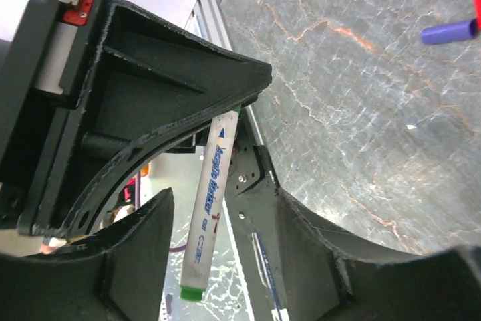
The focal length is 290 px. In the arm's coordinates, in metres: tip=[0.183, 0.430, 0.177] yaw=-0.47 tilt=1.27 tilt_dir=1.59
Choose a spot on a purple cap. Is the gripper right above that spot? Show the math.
Purple cap: at (458, 31)
Where the gripper would land: (223, 193)
Offset right in the image ≈ 0.060 m
Offset up in the image ≈ 0.110 m
Image right, in the arm's axes = (cos(yaw), sin(yaw)) = (cos(-0.47), sin(-0.47)) = (0.892, -0.453)
Image up, in the arm's axes = (-sin(yaw), cos(yaw)) = (0.453, 0.892)
Move = offset right · image right + offset up · image up = 0.060 · (0.892, -0.453) + 0.110 · (0.453, 0.892) = (0.103, 0.071) m
Goal = tip + move = (0.183, 0.430) + (0.103, 0.071) = (0.286, 0.501) m
Length of the move = √(0.103² + 0.071²) = 0.125 m
Lined up (within 0.02 m)? 0.125 ≥ 0.02, so no
